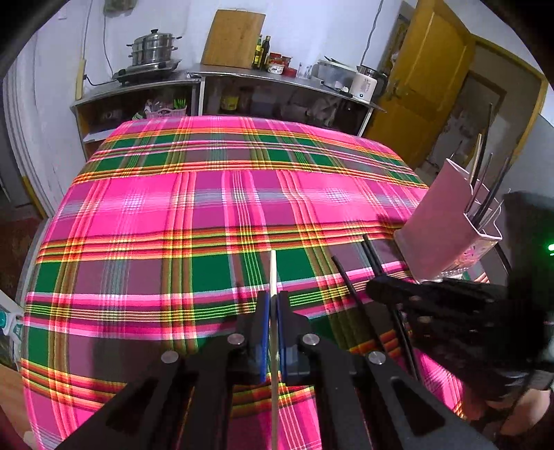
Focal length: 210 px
1. Do you think the plaid tablecloth at pixel 173,208 or the spot at 413,98 is closer to the camera?
A) the spot at 413,98 B) the plaid tablecloth at pixel 173,208
B) the plaid tablecloth at pixel 173,208
2. depth from camera for the spot at 384,189
A) 7.6 inches B) 4.1 inches C) 14.0 inches
C) 14.0 inches
3. Next: depth of the spot at 117,153 minus depth of the spot at 340,299.
A) 2.7 inches B) 4.3 inches
A) 2.7 inches
4. Which one is more in the foreground, the spot at 116,118 or the spot at 304,68?
A) the spot at 116,118 B) the spot at 304,68
A) the spot at 116,118
5. What is the true 3D distance from the plaid tablecloth at pixel 173,208 to the spot at 413,98?
A) 69.4 inches B) 39.2 inches
A) 69.4 inches
6. What is the distance between the camera and the spot at 361,248?
A) 39.8 inches B) 9.6 inches C) 19.6 inches D) 80.7 inches
B) 9.6 inches
